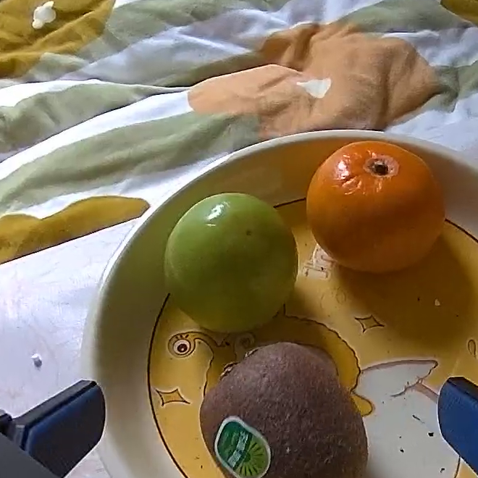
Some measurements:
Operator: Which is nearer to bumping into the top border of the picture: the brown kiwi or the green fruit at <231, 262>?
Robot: The green fruit.
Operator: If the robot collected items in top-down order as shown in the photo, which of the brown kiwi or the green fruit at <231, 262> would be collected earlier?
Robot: The green fruit.
